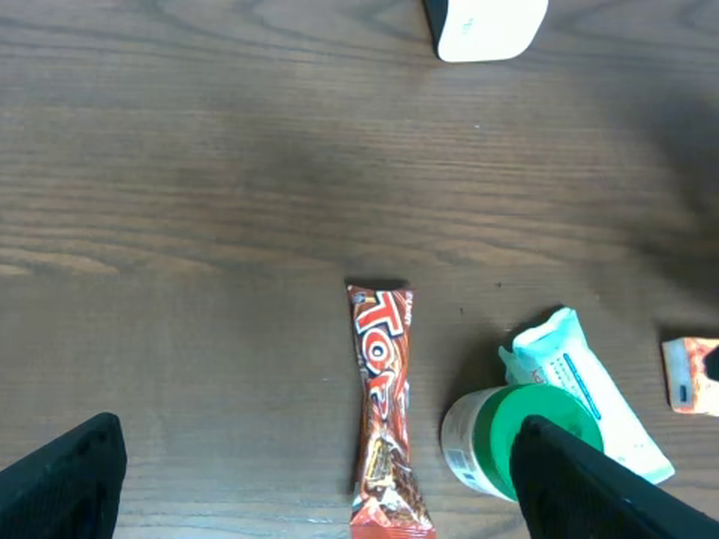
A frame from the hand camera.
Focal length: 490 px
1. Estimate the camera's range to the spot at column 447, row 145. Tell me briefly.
422 millimetres or so.
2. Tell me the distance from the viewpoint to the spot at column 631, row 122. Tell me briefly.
465 millimetres.
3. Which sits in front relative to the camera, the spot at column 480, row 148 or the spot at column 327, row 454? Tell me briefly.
Looks like the spot at column 327, row 454.
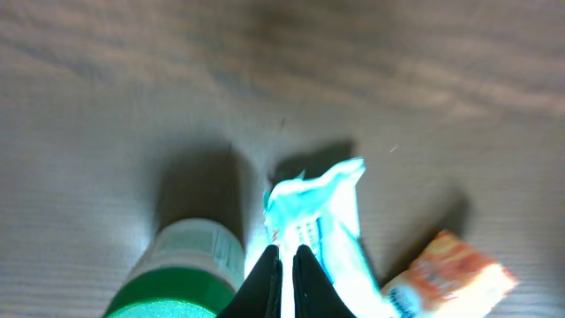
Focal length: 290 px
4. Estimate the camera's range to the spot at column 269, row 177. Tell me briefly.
197 millimetres or so.
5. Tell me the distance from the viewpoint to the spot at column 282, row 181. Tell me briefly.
182 millimetres.
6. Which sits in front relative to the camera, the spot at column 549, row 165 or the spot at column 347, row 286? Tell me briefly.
Looks like the spot at column 347, row 286.
